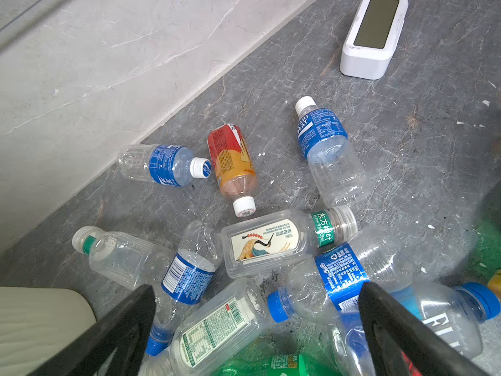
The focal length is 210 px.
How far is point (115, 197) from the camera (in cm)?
40.9
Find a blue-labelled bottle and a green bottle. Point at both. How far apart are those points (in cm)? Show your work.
Blue-labelled bottle: at (167, 165), depth ≈ 32.5 cm
Green bottle: at (296, 364), depth ≈ 20.6 cm
Gap in the image plane ≈ 26.0 cm
Depth gap = 32.5 - 20.6 = 11.9 cm
Straight-line distance = √(gap in the image plane² + depth gap²) = √(26.0² + 11.9²) = 28.6 cm
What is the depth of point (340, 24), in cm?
43.0
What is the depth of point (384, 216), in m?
0.278
